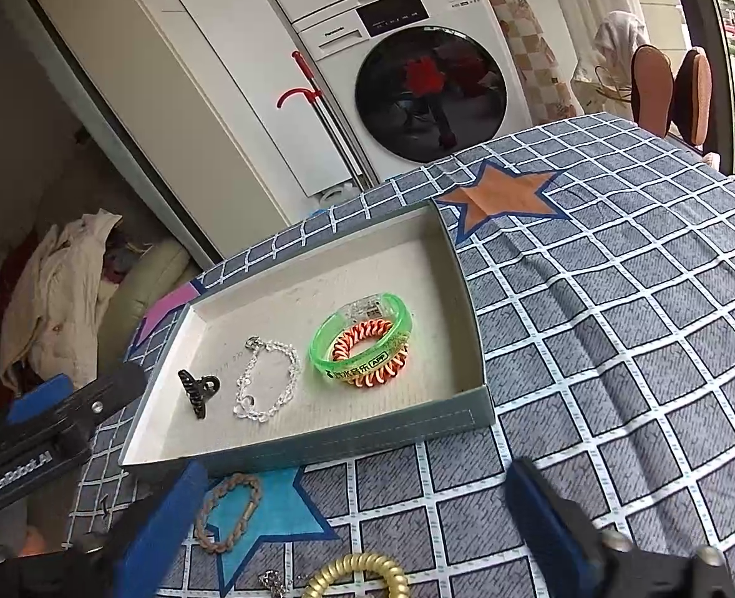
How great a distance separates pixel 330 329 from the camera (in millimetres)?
285

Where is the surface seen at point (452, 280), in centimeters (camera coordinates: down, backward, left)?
(-1.5, -28.9, -6.5)

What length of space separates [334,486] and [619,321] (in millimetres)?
198

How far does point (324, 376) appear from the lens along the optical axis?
0.270 metres

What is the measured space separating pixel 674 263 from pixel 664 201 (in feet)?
0.278

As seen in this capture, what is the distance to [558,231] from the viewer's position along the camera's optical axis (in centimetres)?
28.3

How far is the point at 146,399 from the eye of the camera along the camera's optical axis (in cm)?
30.6

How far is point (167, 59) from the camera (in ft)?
2.544

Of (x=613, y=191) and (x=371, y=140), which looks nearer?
(x=613, y=191)

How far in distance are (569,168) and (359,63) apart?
96.6cm

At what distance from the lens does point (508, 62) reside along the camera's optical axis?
1045mm

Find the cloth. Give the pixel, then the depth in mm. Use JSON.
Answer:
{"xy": [644, 367], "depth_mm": 170}

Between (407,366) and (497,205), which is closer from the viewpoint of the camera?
(407,366)

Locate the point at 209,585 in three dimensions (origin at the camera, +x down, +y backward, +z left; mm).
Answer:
(176, -176, 100)

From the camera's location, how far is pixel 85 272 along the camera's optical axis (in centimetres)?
95.2

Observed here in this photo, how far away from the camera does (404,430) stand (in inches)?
7.54

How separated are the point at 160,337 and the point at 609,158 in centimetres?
59.5

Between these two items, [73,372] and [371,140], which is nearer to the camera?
[73,372]
